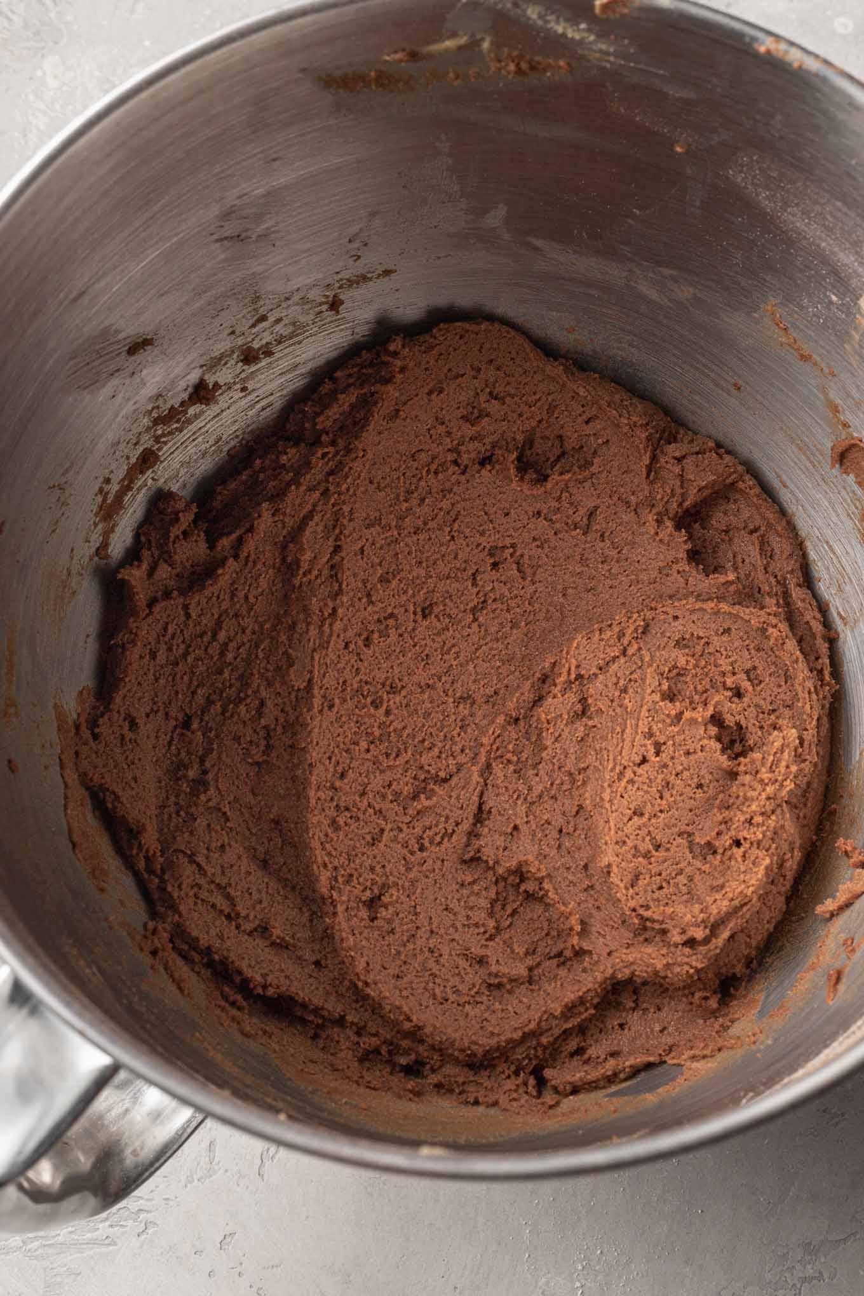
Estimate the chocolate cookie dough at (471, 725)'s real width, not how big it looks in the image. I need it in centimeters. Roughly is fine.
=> I'd say 17 centimeters.
